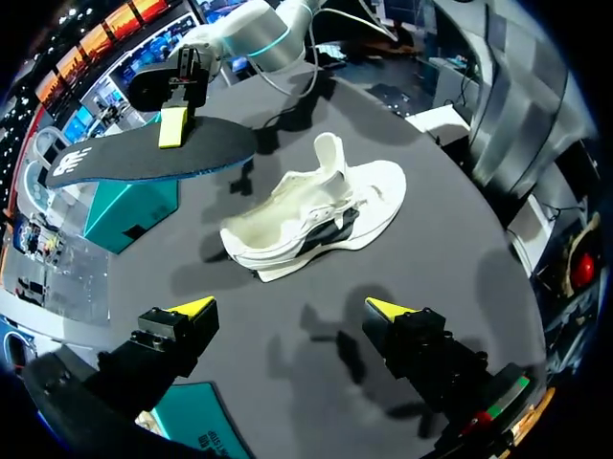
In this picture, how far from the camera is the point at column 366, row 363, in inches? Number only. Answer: 9.1
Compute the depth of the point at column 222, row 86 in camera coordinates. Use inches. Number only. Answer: 103.7
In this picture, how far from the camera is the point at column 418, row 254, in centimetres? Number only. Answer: 27.9
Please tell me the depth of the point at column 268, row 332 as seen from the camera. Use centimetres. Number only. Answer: 28.0
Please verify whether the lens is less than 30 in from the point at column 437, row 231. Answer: yes
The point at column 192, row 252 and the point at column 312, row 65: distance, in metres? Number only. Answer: 0.843
